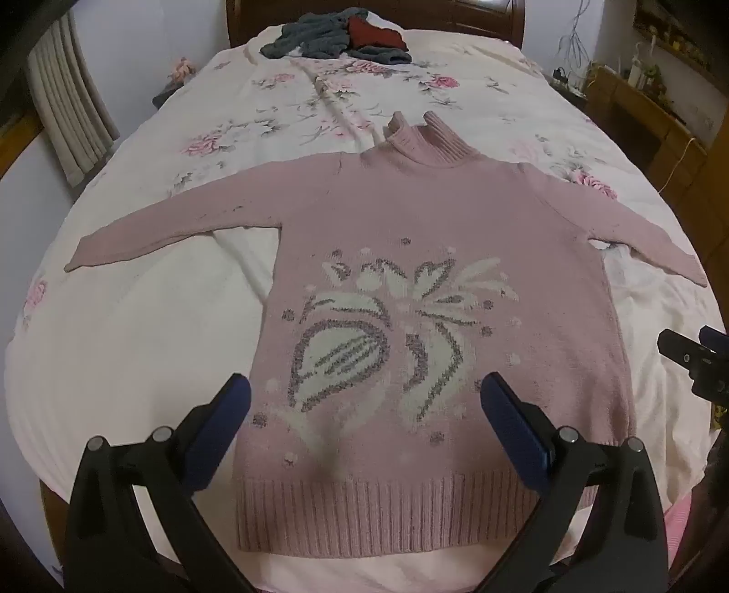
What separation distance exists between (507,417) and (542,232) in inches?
13.74

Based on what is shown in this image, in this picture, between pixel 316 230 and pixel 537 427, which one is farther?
pixel 316 230

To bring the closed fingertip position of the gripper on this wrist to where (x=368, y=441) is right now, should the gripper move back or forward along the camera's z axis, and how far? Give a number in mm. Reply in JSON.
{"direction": "forward", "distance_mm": 76}

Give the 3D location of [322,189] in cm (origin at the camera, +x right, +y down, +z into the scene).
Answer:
(-6.2, -16.0, 38.0)

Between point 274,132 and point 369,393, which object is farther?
point 274,132

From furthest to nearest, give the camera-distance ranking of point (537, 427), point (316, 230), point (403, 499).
point (316, 230) > point (403, 499) > point (537, 427)

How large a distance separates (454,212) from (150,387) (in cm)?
43.4

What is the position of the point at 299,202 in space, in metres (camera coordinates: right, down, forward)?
(-0.092, -0.135, 0.363)

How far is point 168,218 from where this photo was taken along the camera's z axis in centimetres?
35.2

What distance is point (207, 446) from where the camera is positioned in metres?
0.07

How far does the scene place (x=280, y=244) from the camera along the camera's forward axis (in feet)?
1.05

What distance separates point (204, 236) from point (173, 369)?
0.18 metres

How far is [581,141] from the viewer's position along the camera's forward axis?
0.50m

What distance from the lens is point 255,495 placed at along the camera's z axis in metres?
0.18

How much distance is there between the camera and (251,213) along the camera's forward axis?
349mm

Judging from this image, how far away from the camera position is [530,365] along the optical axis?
23.7 cm

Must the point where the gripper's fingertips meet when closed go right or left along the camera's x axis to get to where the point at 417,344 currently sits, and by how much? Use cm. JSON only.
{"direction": "right", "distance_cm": 4.7}

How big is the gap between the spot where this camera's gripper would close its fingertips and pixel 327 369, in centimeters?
11.3

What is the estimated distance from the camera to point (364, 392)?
0.741 feet

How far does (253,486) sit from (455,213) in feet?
1.29

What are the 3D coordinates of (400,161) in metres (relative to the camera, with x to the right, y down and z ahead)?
(0.057, -0.228, 0.420)

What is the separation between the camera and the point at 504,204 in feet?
1.20

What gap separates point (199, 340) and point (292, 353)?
110mm

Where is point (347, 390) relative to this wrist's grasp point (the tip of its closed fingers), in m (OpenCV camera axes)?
(-0.015, 0.041, 0.097)

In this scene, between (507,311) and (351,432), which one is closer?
(351,432)

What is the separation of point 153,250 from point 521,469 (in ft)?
1.50

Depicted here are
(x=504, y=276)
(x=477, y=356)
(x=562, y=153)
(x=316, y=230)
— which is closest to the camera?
(x=477, y=356)
